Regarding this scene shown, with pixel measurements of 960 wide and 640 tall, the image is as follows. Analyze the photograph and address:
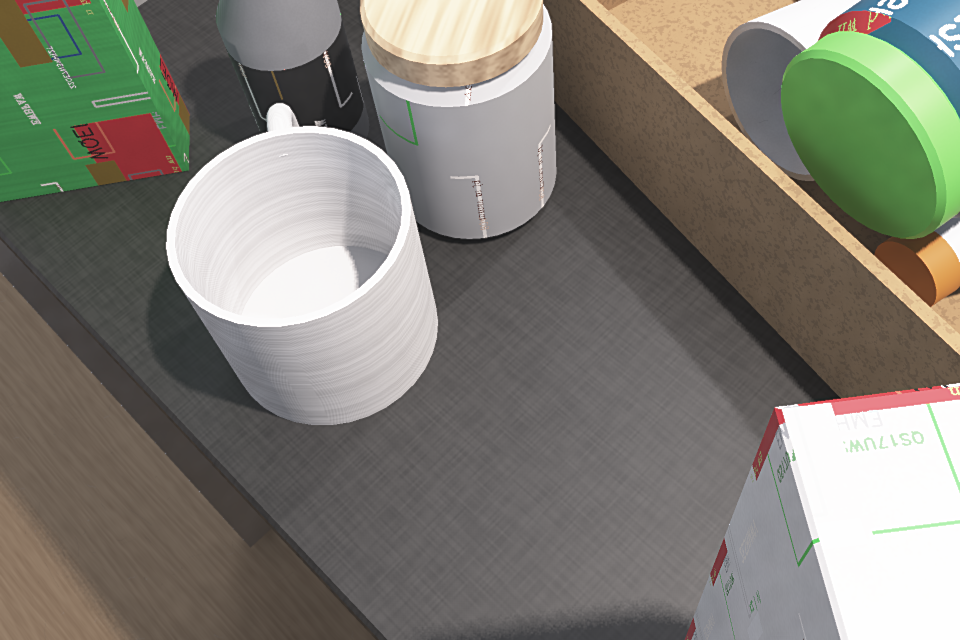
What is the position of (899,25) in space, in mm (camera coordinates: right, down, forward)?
(130, -91, 305)

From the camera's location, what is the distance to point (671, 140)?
389 mm

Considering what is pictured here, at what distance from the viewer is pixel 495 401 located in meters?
0.390

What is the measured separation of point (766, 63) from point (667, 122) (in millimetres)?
80

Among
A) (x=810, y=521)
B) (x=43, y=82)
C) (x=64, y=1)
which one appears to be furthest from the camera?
(x=43, y=82)

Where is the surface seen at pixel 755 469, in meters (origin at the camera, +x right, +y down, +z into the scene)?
(0.046, 0.025, 0.166)

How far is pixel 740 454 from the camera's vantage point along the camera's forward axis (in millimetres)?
370

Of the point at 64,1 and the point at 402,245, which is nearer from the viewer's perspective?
the point at 402,245

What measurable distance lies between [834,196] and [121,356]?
29.3 centimetres

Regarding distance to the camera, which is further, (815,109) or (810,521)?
(815,109)

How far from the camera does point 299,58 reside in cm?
40.1

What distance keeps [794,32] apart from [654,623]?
226 millimetres

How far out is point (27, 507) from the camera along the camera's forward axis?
118.9cm

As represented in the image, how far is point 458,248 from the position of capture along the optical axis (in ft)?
1.410

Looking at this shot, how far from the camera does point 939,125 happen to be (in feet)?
0.975

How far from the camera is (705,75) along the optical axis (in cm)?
46.5

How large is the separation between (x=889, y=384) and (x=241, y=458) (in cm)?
24.2

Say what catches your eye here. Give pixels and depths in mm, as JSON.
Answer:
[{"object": "mug", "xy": [303, 256], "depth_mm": 430}]
